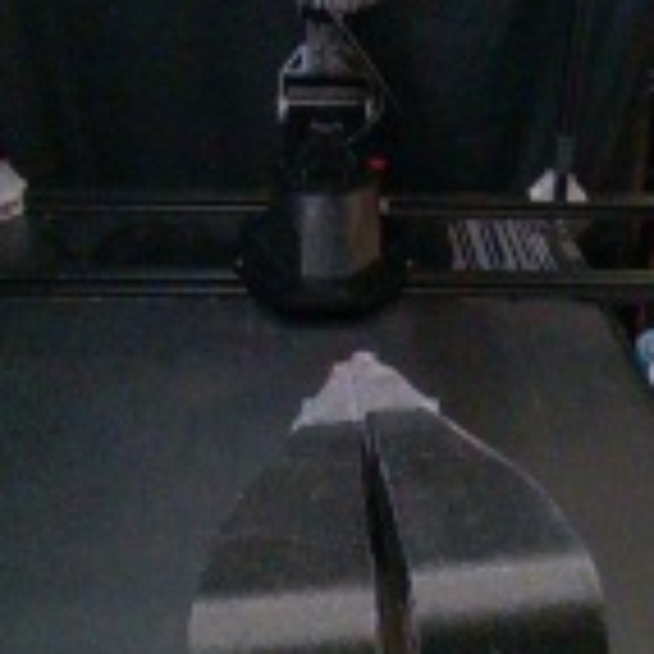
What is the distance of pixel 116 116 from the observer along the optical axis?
1.119 meters

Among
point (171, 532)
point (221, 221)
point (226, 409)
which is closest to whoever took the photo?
point (171, 532)

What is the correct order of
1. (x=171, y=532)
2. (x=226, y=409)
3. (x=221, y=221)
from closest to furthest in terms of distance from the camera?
(x=171, y=532), (x=226, y=409), (x=221, y=221)

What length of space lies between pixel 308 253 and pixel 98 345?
25.2 centimetres

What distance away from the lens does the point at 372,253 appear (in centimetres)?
87.9

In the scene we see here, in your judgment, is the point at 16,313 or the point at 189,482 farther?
the point at 16,313

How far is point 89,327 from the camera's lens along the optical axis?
82.7cm

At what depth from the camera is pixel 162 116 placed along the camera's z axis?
1120mm

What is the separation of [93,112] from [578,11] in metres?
0.740

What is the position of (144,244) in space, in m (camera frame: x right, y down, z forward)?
(-0.258, -0.088, 1.014)

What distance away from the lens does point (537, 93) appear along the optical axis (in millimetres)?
1118

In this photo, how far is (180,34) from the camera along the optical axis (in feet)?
3.519

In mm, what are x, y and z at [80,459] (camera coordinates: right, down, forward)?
(-230, 92, 675)

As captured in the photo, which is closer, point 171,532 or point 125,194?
point 171,532

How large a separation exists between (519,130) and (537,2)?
0.152 meters

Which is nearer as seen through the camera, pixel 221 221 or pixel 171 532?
pixel 171 532

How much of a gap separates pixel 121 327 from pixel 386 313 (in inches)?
12.16

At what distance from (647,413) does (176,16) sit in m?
0.768

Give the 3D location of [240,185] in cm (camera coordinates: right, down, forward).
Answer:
(-14.1, -17.3, 116.3)

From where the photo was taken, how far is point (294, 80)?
79.9cm

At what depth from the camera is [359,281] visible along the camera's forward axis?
2.820ft

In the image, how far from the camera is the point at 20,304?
0.860m

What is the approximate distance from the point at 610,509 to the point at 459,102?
60.4 centimetres
